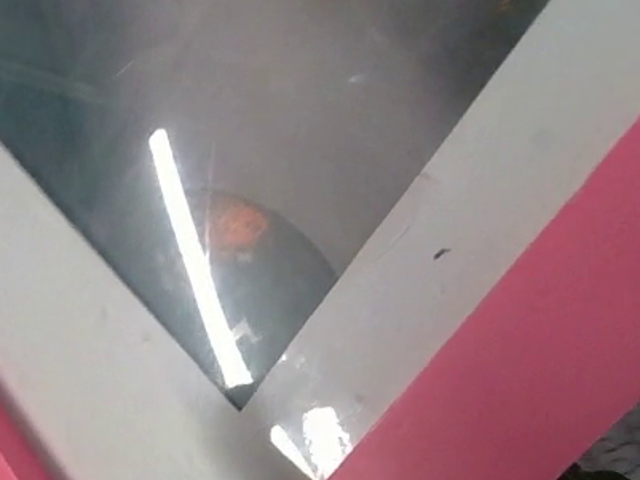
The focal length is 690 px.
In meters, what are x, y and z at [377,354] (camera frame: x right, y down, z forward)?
(0.009, 0.018, 0.111)

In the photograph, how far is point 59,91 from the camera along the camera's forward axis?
0.150 m

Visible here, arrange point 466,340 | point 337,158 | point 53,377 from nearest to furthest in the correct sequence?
point 466,340 < point 337,158 < point 53,377

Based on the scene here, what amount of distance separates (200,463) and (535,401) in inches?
2.59

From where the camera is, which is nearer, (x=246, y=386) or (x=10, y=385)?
(x=246, y=386)

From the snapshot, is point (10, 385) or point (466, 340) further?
point (10, 385)

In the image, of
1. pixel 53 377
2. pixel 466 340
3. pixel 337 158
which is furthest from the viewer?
pixel 53 377

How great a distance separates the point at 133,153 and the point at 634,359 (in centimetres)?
9.7

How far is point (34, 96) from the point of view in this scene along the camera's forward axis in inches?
6.06

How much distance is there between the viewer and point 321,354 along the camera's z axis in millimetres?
116

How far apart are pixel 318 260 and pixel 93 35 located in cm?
7.3

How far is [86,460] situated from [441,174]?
0.094 meters

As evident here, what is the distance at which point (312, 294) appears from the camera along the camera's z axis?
11.8 cm

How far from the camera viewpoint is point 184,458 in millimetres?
128

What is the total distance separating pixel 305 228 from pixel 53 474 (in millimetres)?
83

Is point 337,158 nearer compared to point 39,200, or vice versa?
point 337,158

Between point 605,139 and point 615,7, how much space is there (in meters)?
0.017

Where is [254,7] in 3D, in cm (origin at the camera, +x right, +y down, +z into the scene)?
(-1.2, -4.1, 12.5)

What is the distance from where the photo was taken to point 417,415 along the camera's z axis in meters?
0.096

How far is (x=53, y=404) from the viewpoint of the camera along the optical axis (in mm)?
146

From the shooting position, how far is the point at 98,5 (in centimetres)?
14.4

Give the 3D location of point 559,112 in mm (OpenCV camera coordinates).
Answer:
(32, -17, 100)

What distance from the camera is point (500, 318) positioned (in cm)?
9.2
